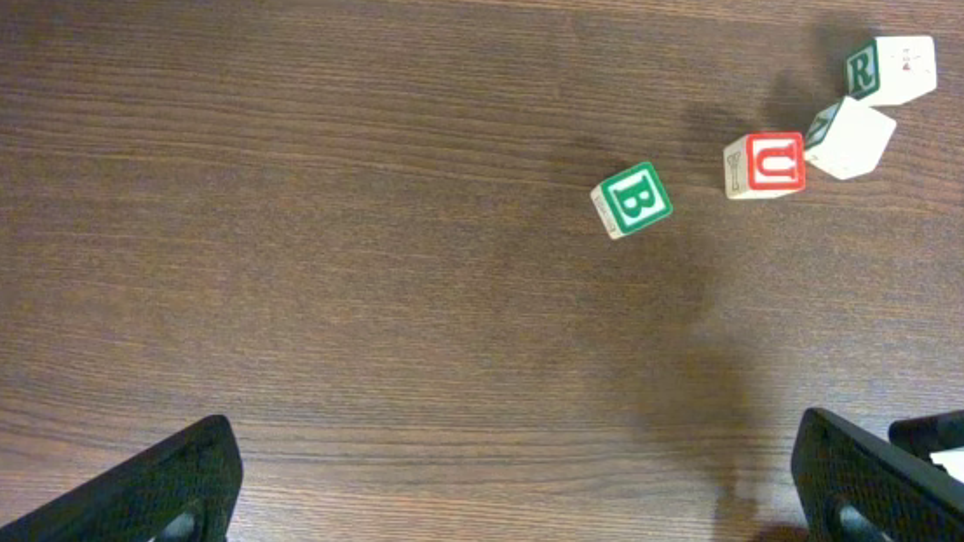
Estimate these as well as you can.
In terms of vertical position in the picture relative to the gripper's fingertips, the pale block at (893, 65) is further up.
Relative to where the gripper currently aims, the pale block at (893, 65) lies 19.9 cm right and 2.6 cm up.
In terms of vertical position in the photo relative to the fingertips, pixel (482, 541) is further down.
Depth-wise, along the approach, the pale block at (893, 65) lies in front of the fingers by 24.0 cm.
